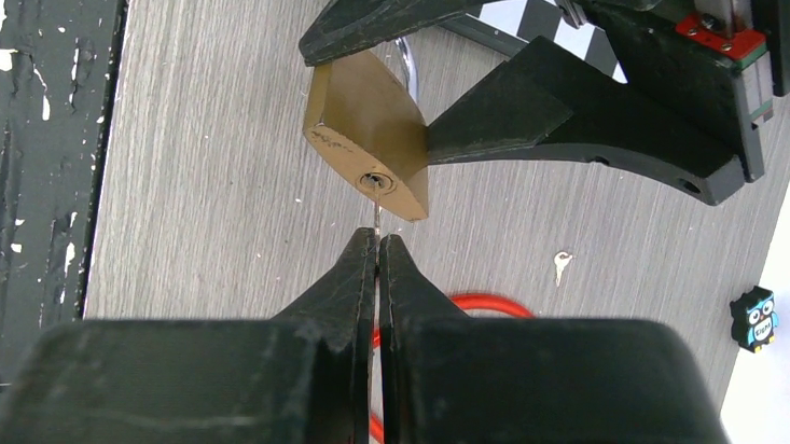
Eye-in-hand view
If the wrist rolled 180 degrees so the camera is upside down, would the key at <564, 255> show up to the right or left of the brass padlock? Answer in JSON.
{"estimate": "left"}
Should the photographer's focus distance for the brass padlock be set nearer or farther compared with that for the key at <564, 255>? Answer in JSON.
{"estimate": "nearer"}
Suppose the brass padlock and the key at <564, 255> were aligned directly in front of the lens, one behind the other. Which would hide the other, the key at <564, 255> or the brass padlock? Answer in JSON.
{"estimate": "the brass padlock"}
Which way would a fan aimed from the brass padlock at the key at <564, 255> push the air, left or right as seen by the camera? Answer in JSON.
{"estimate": "right"}
